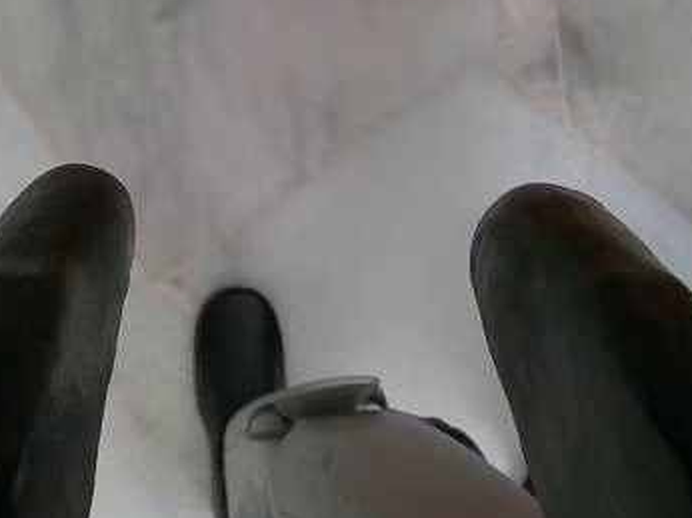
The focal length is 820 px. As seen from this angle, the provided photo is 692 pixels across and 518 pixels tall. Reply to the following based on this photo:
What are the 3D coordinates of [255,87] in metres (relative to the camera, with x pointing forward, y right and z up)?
(0.633, -0.072, 0.136)

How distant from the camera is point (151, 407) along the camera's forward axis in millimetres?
639

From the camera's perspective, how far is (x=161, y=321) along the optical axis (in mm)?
636

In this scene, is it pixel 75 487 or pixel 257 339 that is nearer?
pixel 75 487

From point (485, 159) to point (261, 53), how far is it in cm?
19.9

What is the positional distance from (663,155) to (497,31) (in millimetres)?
170

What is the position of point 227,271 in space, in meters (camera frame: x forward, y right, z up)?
(0.641, -0.094, -0.009)

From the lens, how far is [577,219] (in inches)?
3.81

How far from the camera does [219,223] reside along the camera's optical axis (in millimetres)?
637

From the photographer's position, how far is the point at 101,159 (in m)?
0.619

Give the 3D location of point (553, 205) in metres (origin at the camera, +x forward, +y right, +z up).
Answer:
(0.101, 0.025, 0.007)

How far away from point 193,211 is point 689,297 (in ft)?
1.884

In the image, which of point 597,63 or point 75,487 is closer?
point 75,487

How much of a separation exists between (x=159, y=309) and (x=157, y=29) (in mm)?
221

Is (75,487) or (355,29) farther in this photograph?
(355,29)

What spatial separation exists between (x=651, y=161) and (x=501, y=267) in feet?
2.094

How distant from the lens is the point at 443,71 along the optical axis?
0.655 m

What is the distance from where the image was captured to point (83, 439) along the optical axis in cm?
7.9

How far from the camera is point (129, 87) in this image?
618 millimetres

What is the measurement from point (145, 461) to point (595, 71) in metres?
0.477

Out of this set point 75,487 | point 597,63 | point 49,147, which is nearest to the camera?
point 75,487

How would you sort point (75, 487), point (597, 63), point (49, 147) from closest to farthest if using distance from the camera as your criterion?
point (75, 487) < point (49, 147) < point (597, 63)

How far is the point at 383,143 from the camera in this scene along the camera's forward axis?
65.2 centimetres
